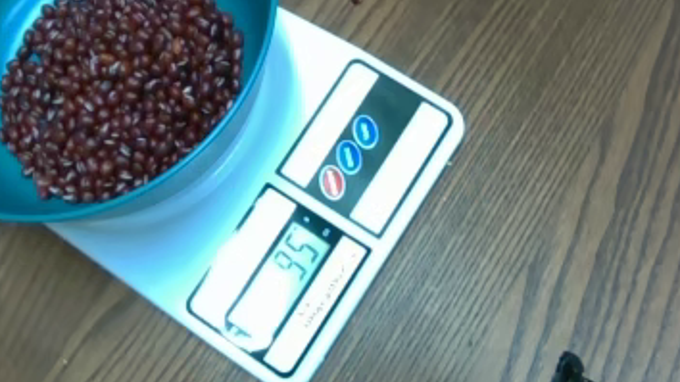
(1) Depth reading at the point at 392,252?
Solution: The depth is 29.5 cm.
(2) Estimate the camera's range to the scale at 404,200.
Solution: The scale at 404,200 sits about 28.6 cm away.
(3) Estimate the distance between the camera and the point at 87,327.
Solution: It's roughly 28.5 cm from the lens.
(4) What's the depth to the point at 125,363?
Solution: I'd estimate 28.1 cm.
